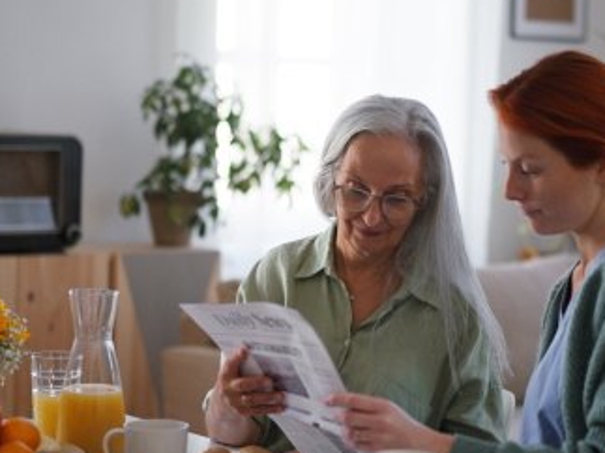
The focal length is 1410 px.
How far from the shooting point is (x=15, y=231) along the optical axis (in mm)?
3884

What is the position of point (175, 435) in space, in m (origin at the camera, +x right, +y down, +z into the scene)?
(-0.16, 0.26, 1.78)

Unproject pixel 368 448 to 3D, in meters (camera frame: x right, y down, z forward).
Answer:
(0.08, 0.26, 1.67)

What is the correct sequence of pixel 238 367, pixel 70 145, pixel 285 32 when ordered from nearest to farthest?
pixel 238 367 < pixel 70 145 < pixel 285 32

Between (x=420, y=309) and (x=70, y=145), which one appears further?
(x=70, y=145)

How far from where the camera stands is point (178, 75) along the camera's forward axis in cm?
434

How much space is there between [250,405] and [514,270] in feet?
7.93

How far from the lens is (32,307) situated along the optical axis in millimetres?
3872

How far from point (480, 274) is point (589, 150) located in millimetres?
2325

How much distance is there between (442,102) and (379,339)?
300cm

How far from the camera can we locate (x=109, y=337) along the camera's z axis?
6.40 feet

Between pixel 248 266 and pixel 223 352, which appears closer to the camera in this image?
pixel 223 352

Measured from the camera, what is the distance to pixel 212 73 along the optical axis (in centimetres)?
455

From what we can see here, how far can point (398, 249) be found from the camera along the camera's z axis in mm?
2254

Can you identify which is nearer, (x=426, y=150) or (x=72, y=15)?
(x=426, y=150)

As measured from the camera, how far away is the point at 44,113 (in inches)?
169

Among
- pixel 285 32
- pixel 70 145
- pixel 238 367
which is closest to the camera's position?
pixel 238 367

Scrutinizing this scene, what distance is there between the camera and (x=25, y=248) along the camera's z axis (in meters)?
3.91

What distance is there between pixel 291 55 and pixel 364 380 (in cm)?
267

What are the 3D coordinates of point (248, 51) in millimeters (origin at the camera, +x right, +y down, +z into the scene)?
(-176, -570, 4609)

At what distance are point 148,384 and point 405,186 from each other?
2.18m

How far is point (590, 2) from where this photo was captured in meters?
5.59

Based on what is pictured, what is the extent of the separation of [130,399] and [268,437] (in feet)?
6.51
